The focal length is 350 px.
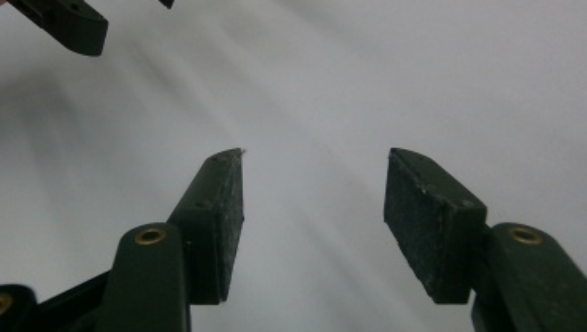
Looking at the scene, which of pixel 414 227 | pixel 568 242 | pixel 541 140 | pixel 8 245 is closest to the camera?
pixel 414 227

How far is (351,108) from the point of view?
0.211 meters

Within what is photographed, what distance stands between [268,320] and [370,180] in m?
0.084

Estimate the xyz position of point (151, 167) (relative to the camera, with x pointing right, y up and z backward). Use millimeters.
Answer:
(-89, -1, -213)

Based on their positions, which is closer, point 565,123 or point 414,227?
point 414,227

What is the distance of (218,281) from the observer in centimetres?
7.5

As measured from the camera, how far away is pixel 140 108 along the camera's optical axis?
244 millimetres

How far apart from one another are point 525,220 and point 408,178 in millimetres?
104

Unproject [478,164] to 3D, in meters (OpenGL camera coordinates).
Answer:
(0.094, 0.001, -0.176)

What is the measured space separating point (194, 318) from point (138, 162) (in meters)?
0.106

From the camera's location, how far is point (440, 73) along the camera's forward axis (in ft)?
0.701

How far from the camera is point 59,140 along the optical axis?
0.242 m

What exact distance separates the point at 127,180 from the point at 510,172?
0.213 m

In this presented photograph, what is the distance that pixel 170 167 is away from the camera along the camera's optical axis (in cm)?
21.1

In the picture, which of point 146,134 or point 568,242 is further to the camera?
point 146,134

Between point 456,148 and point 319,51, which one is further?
point 319,51

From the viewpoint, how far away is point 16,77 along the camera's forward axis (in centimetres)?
29.4

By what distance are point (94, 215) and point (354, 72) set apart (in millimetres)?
184

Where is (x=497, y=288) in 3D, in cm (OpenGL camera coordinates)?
(3.7, -2.2, -6.4)

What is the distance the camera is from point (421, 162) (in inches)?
3.66

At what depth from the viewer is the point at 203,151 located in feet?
0.696

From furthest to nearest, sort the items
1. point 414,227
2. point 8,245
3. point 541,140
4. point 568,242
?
1. point 8,245
2. point 541,140
3. point 568,242
4. point 414,227

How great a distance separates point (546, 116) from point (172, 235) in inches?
7.91
